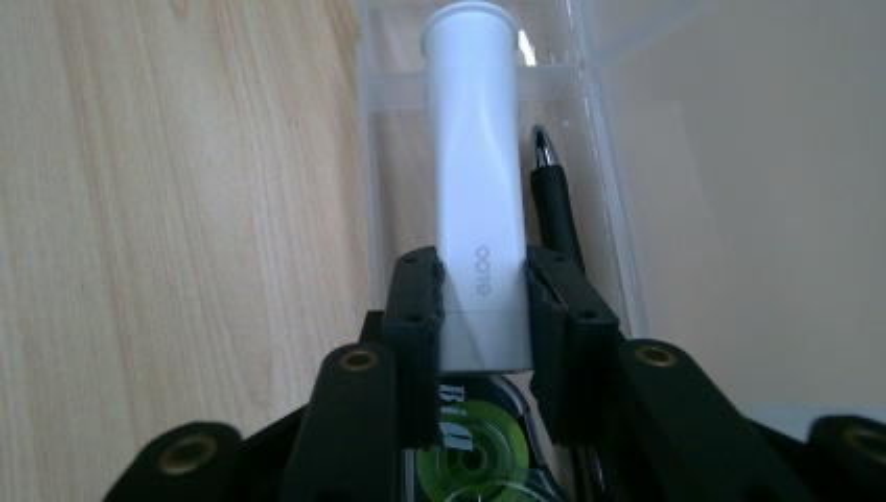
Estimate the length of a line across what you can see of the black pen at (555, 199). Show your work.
Real size ≈ 1.0 cm
Edge pixels: (535, 204), (568, 197)
Size in pixels = √((568 - 535)² + (204 - 197)²) = 34 px
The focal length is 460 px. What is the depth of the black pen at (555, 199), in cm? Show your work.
Depth = focal length · real size / size in pixels = 460 · 1.0 / 34 = 13.5 cm
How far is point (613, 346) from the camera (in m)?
0.07
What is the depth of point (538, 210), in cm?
14.8
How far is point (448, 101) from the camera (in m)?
0.11
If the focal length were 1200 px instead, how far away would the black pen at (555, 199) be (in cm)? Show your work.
Depth = focal length · real size / size in pixels = 1200 · 1.0 / 34 = 35.3 cm
